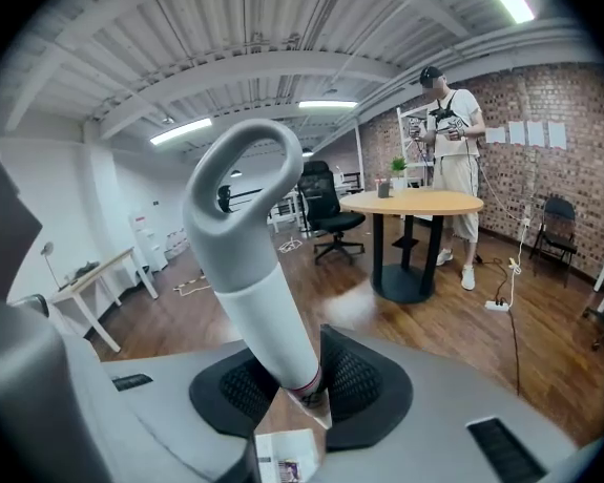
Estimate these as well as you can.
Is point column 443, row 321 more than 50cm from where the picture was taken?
Yes.

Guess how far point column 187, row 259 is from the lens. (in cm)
Looks like 364.2cm.

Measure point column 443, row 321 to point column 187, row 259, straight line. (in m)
Roughly 4.992m.

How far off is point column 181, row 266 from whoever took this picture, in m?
Somewhere near 3.315m.

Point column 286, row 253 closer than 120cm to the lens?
No.

